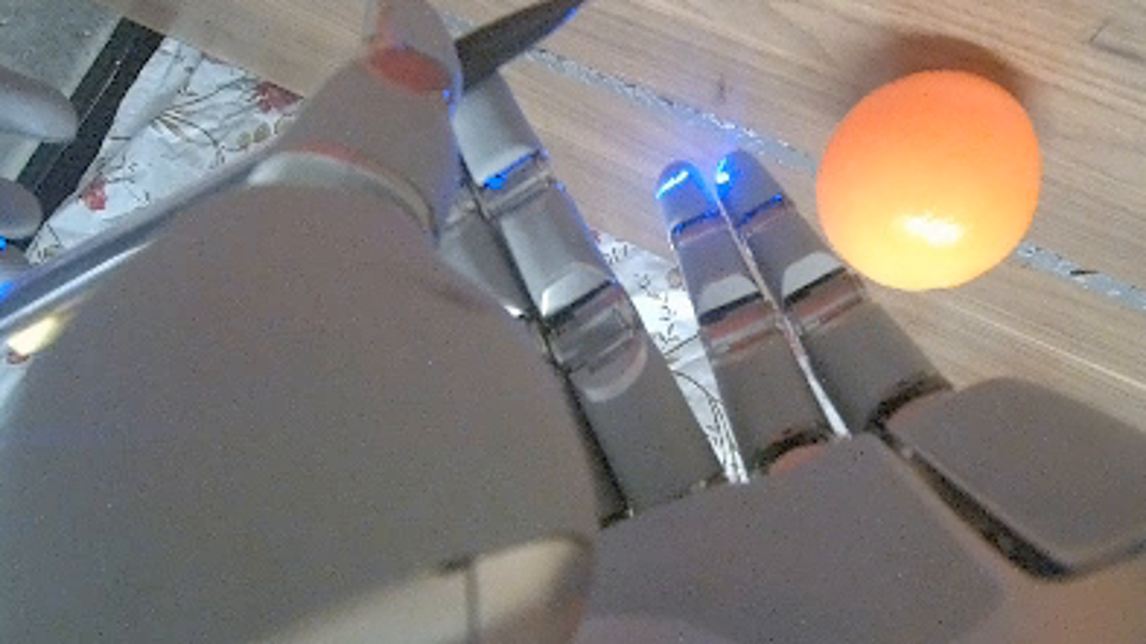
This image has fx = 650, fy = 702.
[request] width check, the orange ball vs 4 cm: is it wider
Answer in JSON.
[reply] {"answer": true}
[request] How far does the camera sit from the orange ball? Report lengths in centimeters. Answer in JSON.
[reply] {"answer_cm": 21.5}
